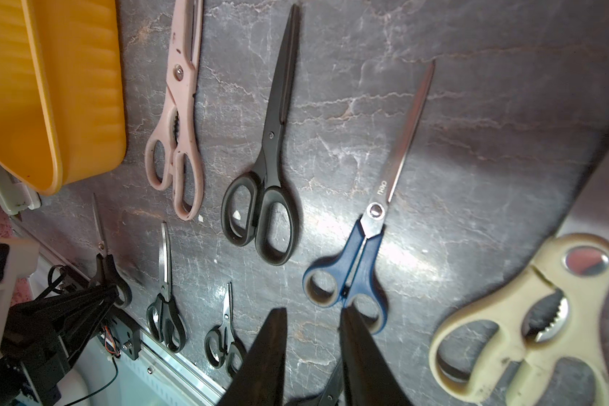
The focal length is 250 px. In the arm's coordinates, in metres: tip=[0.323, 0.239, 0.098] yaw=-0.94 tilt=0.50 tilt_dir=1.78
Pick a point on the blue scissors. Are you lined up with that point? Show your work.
Blue scissors: at (368, 229)
Where the gripper would land: (364, 236)
Offset right in the picture ≈ 0.002 m
Offset up in the picture ≈ 0.005 m
Picture right, in the arm's axes = (cos(yaw), sin(yaw)) = (cos(-0.94), sin(-0.94)) = (0.590, -0.808)
Picture up, in the arm's axes = (-sin(yaw), cos(yaw)) = (0.808, 0.590)
Move = offset right * picture right + offset up * picture up = 0.002 * (0.590, -0.808) + 0.005 * (0.808, 0.590) = (0.005, 0.001) m
New position = tip + move = (0.323, 0.239) + (0.005, 0.001) = (0.328, 0.240) m
Length of the move = sqrt(0.005^2 + 0.001^2) = 0.005 m
Lined up (within 0.02 m)? 0.005 < 0.02, so yes
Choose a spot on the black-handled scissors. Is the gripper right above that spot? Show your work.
Black-handled scissors: at (259, 180)
Where the gripper would land: (364, 236)
Offset right in the picture ≈ -0.084 m
Offset up in the picture ≈ 0.026 m
Picture right, in the arm's axes = (cos(yaw), sin(yaw)) = (cos(-0.94), sin(-0.94)) = (0.590, -0.808)
Picture up, in the arm's axes = (-sin(yaw), cos(yaw)) = (0.808, 0.590)
Move = offset right * picture right + offset up * picture up = -0.084 * (0.590, -0.808) + 0.026 * (0.808, 0.590) = (-0.029, 0.083) m
New position = tip + move = (0.323, 0.239) + (-0.029, 0.083) = (0.294, 0.322) m
Length of the move = sqrt((-0.029)^2 + 0.083^2) = 0.088 m
Lined up (within 0.02 m)? 0.088 >= 0.02, so no
